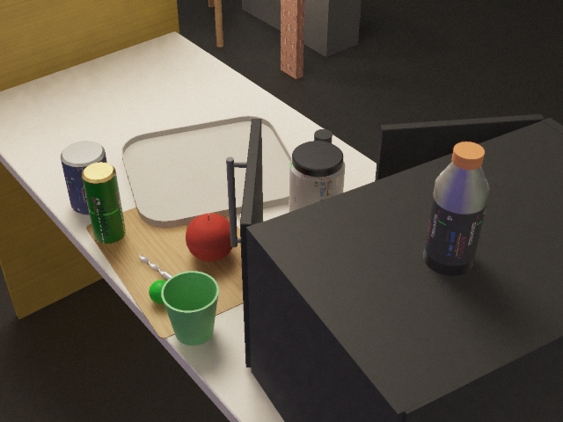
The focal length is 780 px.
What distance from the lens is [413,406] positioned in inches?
27.99

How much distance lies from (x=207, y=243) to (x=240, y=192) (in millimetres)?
204

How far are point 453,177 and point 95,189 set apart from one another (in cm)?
62.1

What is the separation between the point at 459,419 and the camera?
0.769 metres

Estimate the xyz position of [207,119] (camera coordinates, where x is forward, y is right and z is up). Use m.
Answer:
(1.567, -0.151, 0.186)

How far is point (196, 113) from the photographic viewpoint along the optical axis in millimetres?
1582

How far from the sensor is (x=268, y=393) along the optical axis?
1031mm

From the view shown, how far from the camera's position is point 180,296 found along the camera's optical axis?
1.119 meters

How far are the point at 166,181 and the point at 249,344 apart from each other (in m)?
0.456

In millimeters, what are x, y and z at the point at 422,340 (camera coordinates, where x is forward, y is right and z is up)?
(772, 140, -129)

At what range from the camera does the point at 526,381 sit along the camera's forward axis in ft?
2.618

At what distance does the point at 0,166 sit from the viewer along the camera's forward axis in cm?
174.3

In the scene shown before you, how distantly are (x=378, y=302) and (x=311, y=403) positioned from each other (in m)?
0.165

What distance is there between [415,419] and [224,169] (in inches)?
31.16

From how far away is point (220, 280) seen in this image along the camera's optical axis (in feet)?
3.969

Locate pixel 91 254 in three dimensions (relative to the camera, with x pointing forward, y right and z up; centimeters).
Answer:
(125.6, -30.9, -7.1)

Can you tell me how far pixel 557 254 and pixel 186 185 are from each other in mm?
713

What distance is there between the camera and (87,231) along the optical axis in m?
1.300
